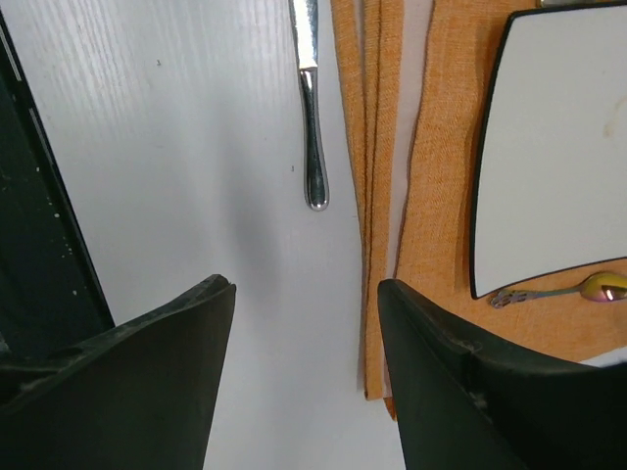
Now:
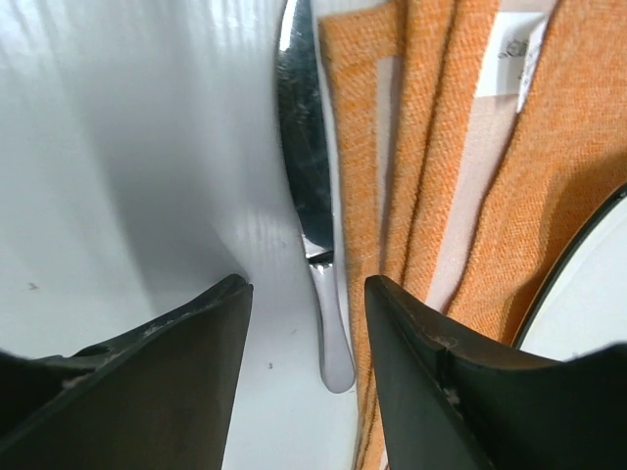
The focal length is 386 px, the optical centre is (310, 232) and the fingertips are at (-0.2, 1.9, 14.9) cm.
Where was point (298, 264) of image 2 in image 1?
[294, 72]
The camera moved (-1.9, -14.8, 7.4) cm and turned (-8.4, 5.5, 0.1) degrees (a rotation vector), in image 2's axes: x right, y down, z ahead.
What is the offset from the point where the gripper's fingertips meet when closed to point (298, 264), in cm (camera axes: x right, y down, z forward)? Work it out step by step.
In image 1: (294, 72)
Lens distortion: small
Corrected for the turn = (294, 72) rotated by (8.4, -5.5, -0.1) degrees = (253, -1)
Parallax in y = -1 − 264 = -265 px
Pixels from centre = -1 − 232 = -233 px
Depth = (focal length × move down − pixels from centre × move ahead) / parallax = (386 × (-14.8) − (-233) × 7.4) / (-265) = (-5712.8 − (-1724.2)) / (-265) = -3988.6 / (-265) = 15.1 cm
Right of the camera = (x − centre x) × depth / focal length = (298 − 310) × 15.1 / 386 = -0.5 cm
Down from the camera = (y − centre y) × depth / focal length = (264 − 232) × 15.1 / 386 = 1.3 cm
Offset = (right, down, depth) − fingertips = (-0.5, 1.3, 15.1) − (-0.2, 1.9, 14.9) = (-0.3, -0.6, 0.2) cm
Would closing now pinch that exact spot? maybe
